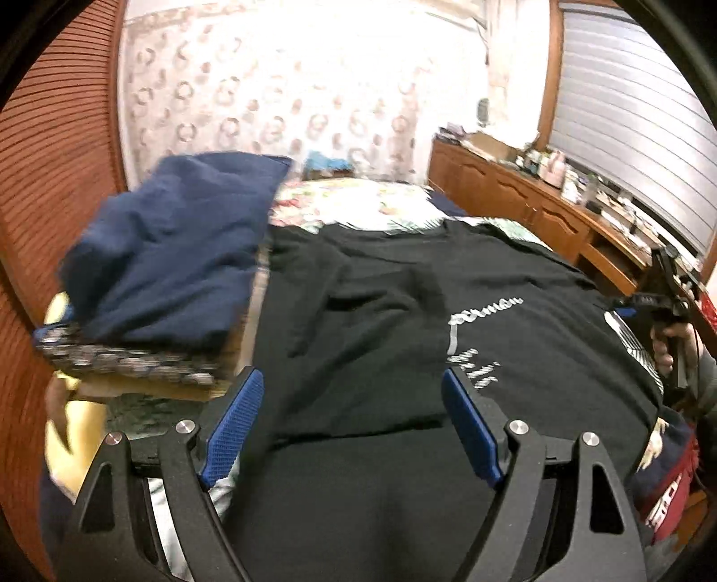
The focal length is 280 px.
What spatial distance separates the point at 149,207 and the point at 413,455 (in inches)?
11.43

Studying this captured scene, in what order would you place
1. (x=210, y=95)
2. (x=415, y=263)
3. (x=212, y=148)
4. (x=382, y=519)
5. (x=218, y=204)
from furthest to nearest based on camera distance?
(x=212, y=148), (x=210, y=95), (x=415, y=263), (x=218, y=204), (x=382, y=519)

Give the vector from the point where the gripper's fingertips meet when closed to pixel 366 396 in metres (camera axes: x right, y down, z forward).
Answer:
(0.011, 0.034, 0.065)

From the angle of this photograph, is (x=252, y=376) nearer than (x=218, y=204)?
Yes

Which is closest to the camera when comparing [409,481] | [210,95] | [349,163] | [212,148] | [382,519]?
[382,519]

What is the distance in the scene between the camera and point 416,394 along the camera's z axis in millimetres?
198

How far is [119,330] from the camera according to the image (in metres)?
0.131

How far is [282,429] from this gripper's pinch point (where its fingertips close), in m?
0.076

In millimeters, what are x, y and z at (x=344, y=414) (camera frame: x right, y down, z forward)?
(-5, 78, 185)

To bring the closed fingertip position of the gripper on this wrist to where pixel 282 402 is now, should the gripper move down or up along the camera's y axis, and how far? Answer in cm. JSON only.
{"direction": "down", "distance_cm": 3.2}

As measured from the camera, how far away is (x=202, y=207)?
20.9 cm

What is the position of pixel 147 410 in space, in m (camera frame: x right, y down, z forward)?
(-0.165, 0.087, 0.167)

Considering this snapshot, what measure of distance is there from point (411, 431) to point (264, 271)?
211mm

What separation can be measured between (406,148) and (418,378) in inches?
89.46

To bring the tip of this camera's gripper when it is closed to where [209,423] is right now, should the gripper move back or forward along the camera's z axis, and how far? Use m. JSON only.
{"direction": "back", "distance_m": 0.058}

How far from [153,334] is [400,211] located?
48.17 inches

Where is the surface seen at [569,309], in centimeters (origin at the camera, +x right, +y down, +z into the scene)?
(29.6, 0.9, 29.2)

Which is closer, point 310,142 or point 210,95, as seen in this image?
point 210,95

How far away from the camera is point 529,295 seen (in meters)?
0.311

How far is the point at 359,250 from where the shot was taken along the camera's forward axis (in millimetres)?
339

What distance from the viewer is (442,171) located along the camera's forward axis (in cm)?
202.5

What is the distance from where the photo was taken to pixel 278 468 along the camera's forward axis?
0.149m

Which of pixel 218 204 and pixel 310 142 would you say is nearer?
pixel 218 204

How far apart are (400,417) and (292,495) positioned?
0.093 m

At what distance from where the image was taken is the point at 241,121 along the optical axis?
1.552m

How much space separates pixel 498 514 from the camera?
41mm

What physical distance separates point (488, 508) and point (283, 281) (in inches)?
10.46
